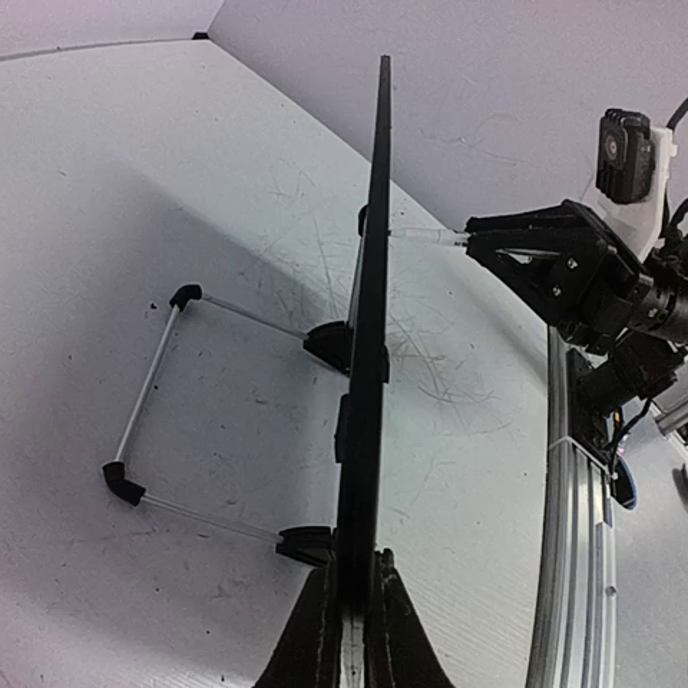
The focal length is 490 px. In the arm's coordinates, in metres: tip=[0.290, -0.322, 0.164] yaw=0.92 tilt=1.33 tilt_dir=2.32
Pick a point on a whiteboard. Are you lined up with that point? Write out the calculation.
Whiteboard: pixel (373, 258)
Where the gripper would land if it went straight down: (168, 656)
Offset right in the picture: about -0.021 m (measured parallel to the ground, though from here the point appears right of the landing spot)
Offset up in the picture: about 0.057 m
Picture right, in the arm's axes = (cos(yaw), sin(yaw)) = (cos(0.92), sin(0.92)) = (0.606, 0.796)
Picture up, in the arm's axes = (-sin(yaw), cos(yaw)) = (-0.796, 0.606)
Move = offset right * picture right + offset up * picture up = -0.021 * (0.606, 0.796) + 0.057 * (-0.796, 0.606) = (-0.058, 0.018) m
New position = tip + move = (0.290, -0.322) + (-0.058, 0.018) = (0.232, -0.304) m
Distance to move = sqrt((-0.058)^2 + 0.018^2) = 0.061 m
Lined up (within 0.02 m)? 0.061 >= 0.02, so no
